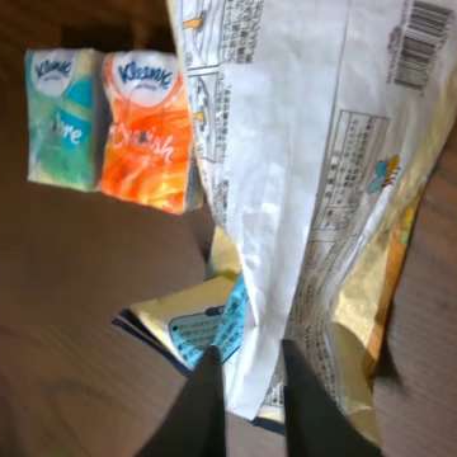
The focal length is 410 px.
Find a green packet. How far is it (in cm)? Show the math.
Position in the image: (67, 103)
Opposite edges: (65, 49), (69, 187)
Size in the image = √((69 − 65)² + (187 − 49)²) = 138 px
Actual size ≈ 7.0 cm
Depth = focal length × actual size ÷ size in the image = 410 × 7.0 ÷ 138 = 20.8 cm
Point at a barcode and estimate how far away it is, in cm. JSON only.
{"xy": [428, 20], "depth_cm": 12.6}
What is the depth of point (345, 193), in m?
0.14
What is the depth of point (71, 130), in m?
0.21
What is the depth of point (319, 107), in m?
0.13
